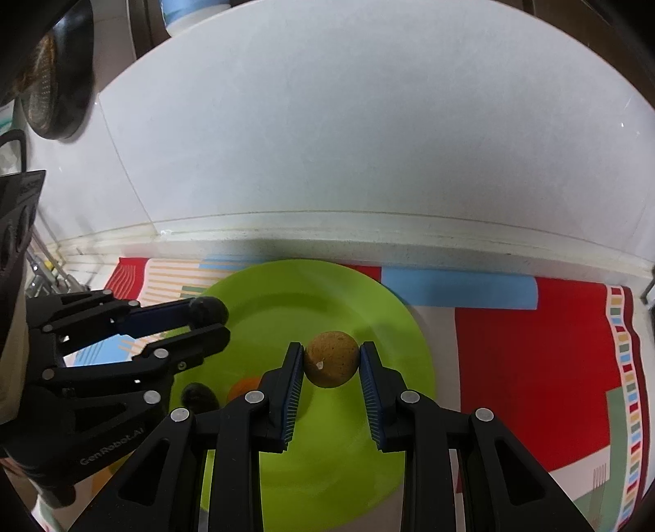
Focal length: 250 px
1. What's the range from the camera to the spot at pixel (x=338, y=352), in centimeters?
Approximately 11.0 cm.
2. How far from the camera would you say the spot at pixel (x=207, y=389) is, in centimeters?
Approximately 14.9 cm.
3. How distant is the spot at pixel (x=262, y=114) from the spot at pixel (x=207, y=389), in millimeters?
Approximately 198 mm.
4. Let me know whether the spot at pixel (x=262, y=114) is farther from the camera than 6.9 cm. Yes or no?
Yes.
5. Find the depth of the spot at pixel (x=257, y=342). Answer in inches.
Approximately 7.6 in.
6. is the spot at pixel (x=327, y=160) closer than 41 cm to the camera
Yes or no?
Yes.
